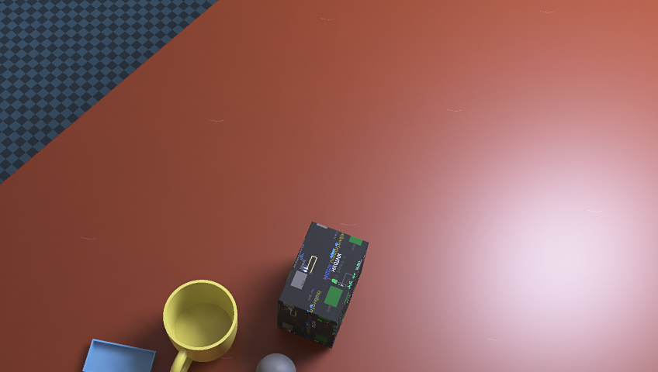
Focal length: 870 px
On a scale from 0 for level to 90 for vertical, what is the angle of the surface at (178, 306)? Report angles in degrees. 86 deg
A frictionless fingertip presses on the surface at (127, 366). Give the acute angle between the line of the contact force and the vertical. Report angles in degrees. 0 deg
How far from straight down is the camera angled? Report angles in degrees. 27 deg
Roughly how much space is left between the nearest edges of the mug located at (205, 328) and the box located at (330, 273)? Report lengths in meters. 0.042 m
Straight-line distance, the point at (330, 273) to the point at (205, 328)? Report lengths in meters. 0.163 m
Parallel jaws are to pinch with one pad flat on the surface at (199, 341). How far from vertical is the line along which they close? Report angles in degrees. 0 deg
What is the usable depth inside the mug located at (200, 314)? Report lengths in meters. 0.056 m
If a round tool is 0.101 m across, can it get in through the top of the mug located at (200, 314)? nope
